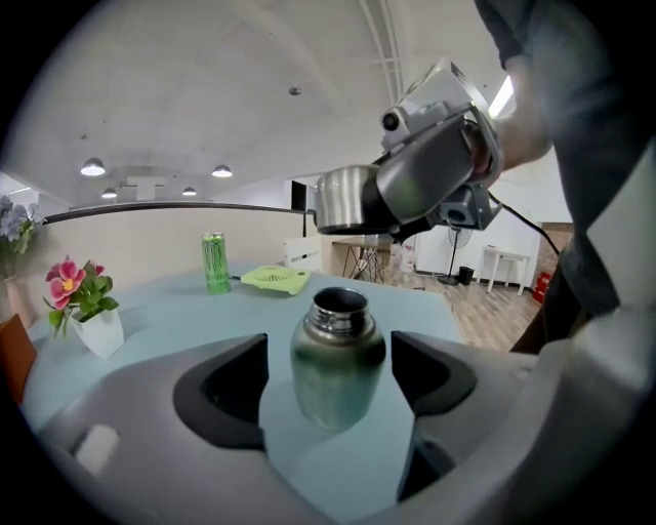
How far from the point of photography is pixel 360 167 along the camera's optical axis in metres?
0.078

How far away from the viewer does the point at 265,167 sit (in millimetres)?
3907

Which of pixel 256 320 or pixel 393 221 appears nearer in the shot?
pixel 393 221

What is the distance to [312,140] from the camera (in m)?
3.184

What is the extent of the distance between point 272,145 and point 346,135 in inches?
82.81

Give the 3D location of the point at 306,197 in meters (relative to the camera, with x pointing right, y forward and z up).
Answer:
(-0.737, 4.922, 2.140)

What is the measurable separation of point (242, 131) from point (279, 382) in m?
5.066

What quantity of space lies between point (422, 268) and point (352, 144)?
123.57 inches

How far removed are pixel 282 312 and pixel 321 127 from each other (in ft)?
13.882

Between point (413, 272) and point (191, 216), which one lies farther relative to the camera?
point (413, 272)

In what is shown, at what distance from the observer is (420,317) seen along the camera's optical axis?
0.272 metres

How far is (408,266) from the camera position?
125.64 inches

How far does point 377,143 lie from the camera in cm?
274.4

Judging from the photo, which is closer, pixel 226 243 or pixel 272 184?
pixel 226 243

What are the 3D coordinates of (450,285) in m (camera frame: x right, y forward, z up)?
(2.216, 2.375, -0.448)

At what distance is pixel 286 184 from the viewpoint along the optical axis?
4.059m

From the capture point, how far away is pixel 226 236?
618 millimetres
